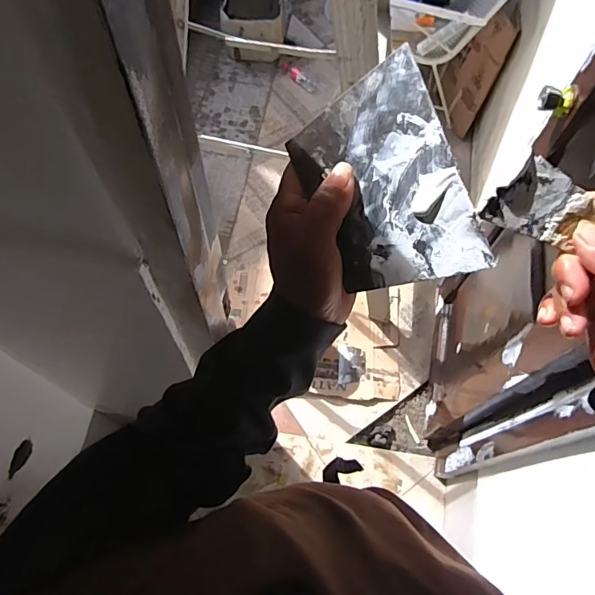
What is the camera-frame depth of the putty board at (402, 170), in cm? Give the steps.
Opposite edges: (400, 46), (490, 268)
True size across the view: about 15.9 cm
Apparent size = sqrt((490 - 400)^2 + (268 - 46)^2) = 240 px
Focal length: about 470 px
Distance = focal length * true size / apparent size = 470 * 15.9 / 240 = 31.1 cm
